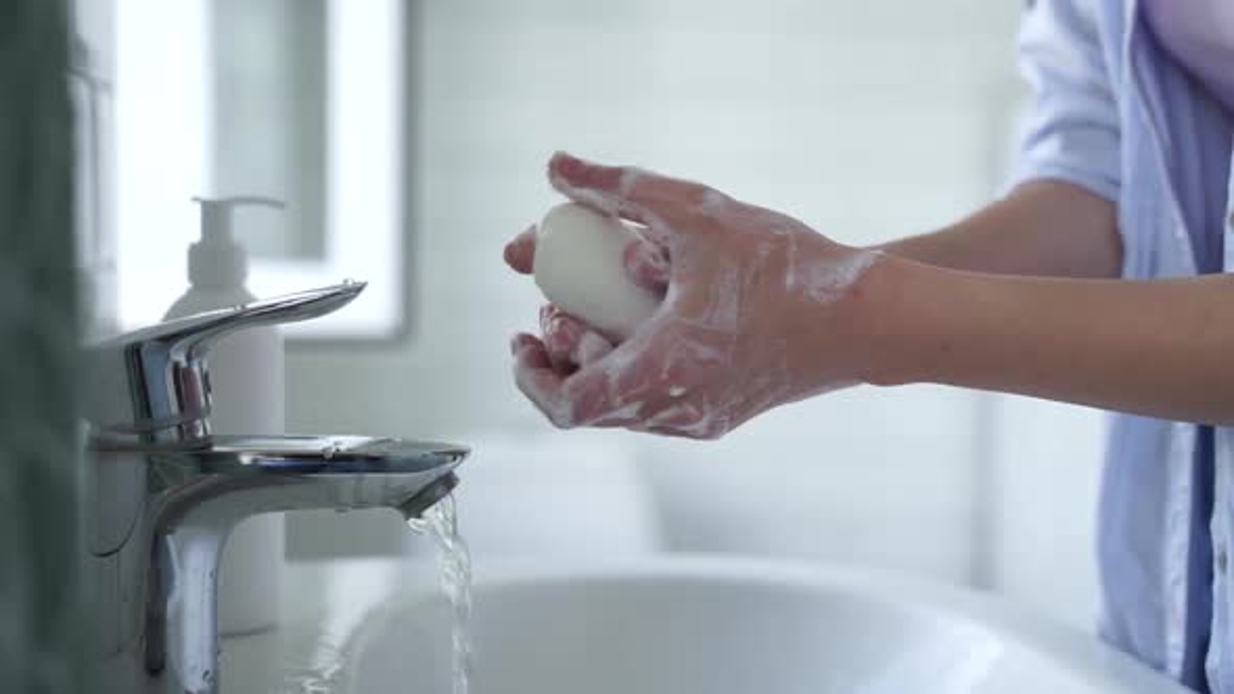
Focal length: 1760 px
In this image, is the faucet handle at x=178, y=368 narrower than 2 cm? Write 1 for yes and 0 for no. 0
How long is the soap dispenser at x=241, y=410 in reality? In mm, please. ~199 mm
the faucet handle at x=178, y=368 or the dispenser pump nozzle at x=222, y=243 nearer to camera the faucet handle
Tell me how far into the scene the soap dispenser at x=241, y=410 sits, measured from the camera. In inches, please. ~31.9 in
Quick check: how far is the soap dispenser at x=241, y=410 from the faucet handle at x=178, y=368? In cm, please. ~12.6 cm
